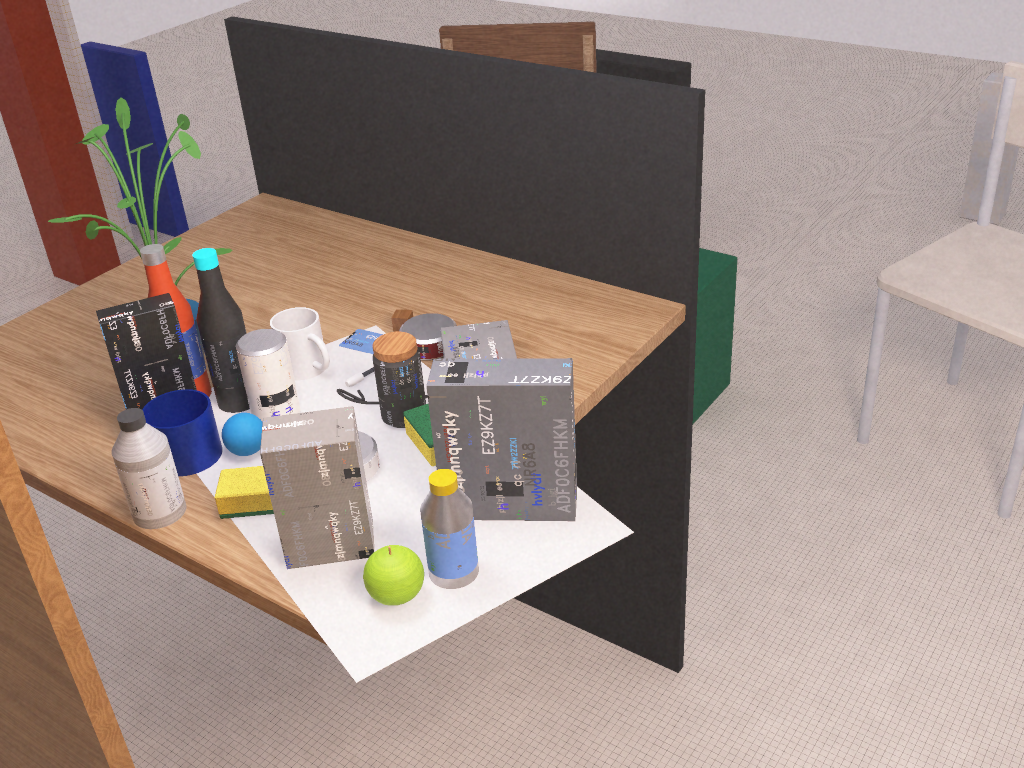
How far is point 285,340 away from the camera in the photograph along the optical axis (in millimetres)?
1448

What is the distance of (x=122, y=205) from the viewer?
1474mm

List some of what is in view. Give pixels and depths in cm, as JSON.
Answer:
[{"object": "jar", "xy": [397, 376], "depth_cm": 141.8}, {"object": "can", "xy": [267, 373], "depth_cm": 143.7}]

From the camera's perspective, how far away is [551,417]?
1.212 metres

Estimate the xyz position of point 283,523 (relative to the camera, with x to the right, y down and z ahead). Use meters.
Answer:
(-0.252, 0.154, 1.216)

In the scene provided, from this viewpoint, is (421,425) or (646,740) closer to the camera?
(421,425)

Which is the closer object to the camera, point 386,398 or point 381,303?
point 386,398

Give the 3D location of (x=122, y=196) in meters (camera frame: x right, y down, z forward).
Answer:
(-1.424, -0.685, 4.026)

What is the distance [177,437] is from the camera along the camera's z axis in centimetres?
137.8

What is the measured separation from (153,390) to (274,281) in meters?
0.441

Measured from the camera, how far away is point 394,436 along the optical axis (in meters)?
1.456

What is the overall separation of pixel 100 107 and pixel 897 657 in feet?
10.293

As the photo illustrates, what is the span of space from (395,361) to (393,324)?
0.275m

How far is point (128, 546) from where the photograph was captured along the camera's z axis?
2562 millimetres

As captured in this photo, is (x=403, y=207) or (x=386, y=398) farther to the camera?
(x=403, y=207)

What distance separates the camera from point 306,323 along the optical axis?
1.608 m

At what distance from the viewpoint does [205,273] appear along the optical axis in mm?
1423

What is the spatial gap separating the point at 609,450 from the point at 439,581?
2.606ft
